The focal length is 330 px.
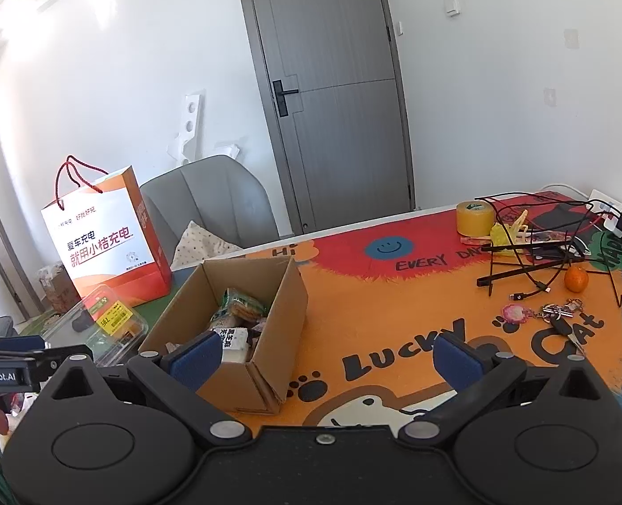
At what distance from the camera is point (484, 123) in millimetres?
1038

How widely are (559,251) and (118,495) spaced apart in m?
0.635

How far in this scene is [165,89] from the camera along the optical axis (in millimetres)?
1695

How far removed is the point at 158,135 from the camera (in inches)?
71.45

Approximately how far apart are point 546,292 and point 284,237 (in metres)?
1.898

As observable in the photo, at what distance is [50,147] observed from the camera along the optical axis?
5.609 feet

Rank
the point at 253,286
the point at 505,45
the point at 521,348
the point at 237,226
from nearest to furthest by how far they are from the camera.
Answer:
the point at 521,348, the point at 253,286, the point at 505,45, the point at 237,226

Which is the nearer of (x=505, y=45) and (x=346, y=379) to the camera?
(x=346, y=379)

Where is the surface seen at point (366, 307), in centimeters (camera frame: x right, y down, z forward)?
(8.1, 8.1, 47.7)

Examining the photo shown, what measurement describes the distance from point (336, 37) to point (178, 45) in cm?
94.2

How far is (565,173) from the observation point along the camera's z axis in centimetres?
67.4

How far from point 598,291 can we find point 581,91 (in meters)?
0.512

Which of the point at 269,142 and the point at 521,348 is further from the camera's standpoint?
the point at 269,142

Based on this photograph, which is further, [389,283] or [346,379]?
[389,283]

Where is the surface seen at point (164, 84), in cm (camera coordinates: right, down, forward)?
(-89.3, -101.0, 168.1)

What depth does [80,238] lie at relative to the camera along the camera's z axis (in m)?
0.516

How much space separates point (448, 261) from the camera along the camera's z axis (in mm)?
531

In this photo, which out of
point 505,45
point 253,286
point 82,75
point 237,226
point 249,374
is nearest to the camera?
point 249,374

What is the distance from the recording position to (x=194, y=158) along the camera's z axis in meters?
1.856

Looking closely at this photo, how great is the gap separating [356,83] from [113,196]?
168.5 cm

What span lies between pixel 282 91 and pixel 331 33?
1.521 feet

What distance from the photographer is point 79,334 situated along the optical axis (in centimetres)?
42.9

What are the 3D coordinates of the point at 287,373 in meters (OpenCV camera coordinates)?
(-0.027, 0.135, 0.354)
